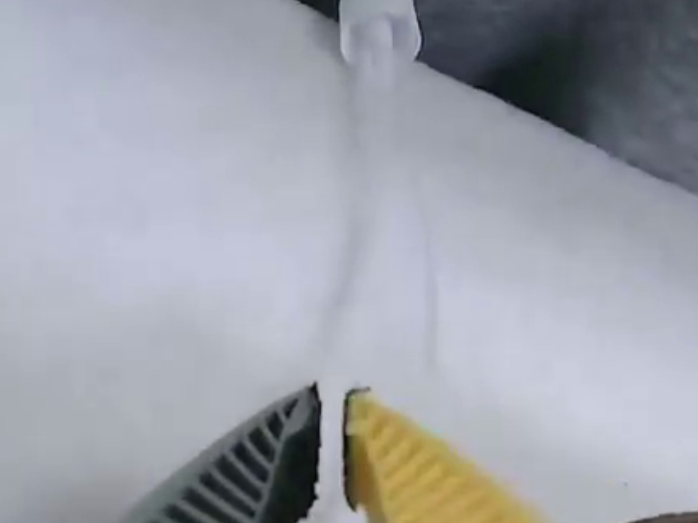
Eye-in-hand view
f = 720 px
Input: What's the range from the camera to the white table at (61, 220) (inches)?
Output: 7.1
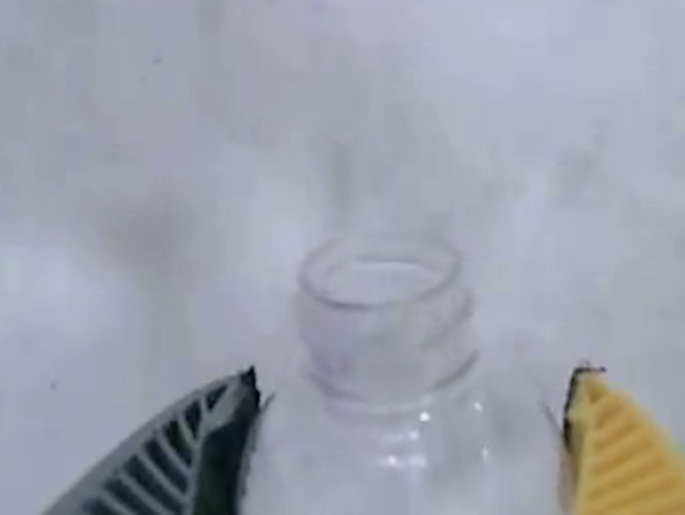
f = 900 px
Input: What's the range from the camera to point (198, 466) (inches)?
Output: 4.1
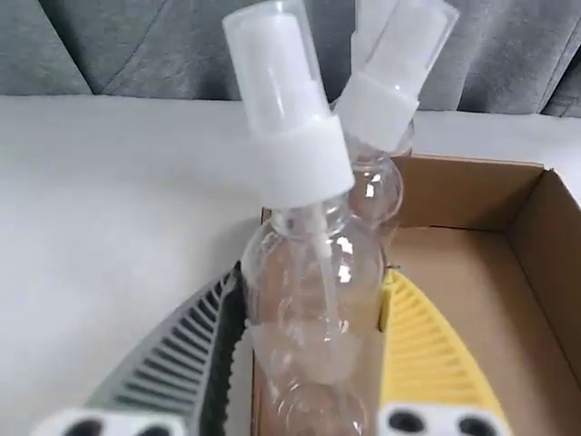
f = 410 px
Input: What's the range from the camera to the cardboard box at (473, 195) (inches)?
Output: 11.1
